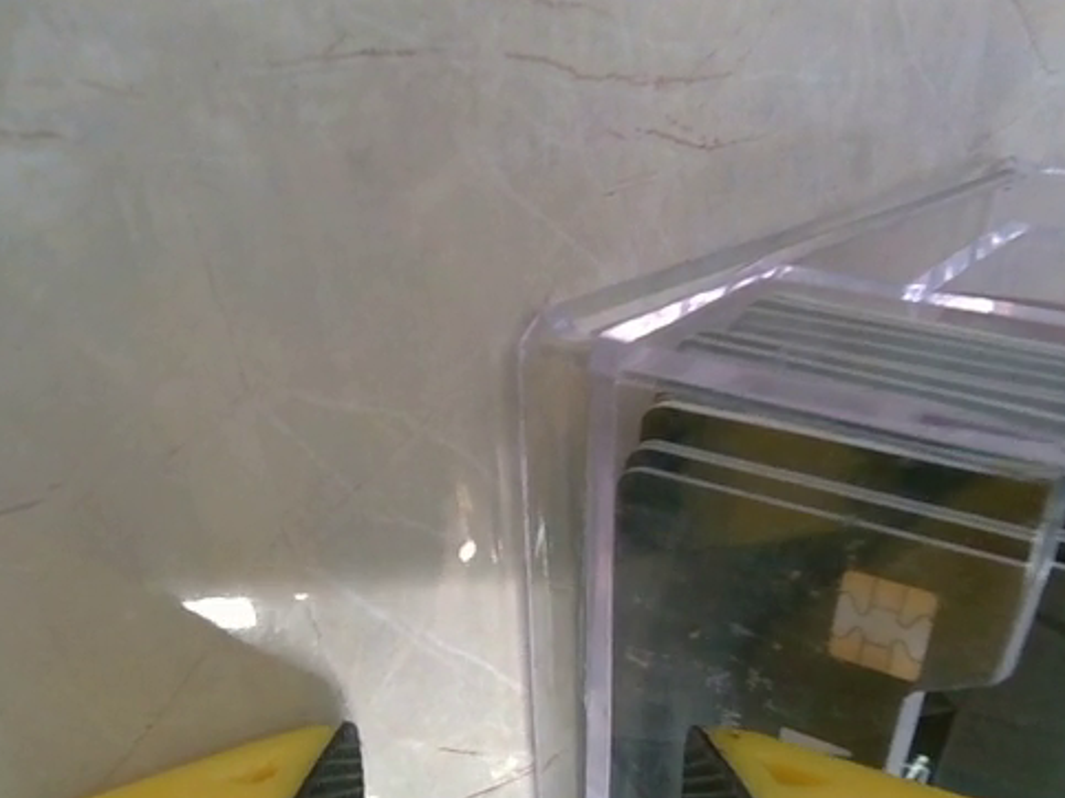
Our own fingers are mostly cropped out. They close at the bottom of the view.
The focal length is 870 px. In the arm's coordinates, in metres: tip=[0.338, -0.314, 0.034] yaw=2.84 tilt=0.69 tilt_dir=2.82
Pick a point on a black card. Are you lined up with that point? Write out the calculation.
Black card: pixel (797, 598)
Where the gripper would land if it went straight down: (446, 700)
Error right in the image ≈ 0.020 m
Error up in the image ≈ 0.023 m
Image right, in the arm's axes = (cos(yaw), sin(yaw)) = (cos(2.84), sin(2.84)) = (-0.955, 0.297)
Image up, in the arm's axes = (-sin(yaw), cos(yaw)) = (-0.297, -0.955)
Move = error right × image right + error up × image up = 0.020 × (-0.955, 0.297) + 0.023 × (-0.297, -0.955) = (-0.026, -0.016) m
New position = tip + move = (0.338, -0.314) + (-0.026, -0.016) = (0.312, -0.330) m
Length of the move = √((-0.026)² + (-0.016)²) = 0.031 m
Lined up (within 0.02 m)? 0.031 ≥ 0.02, so no
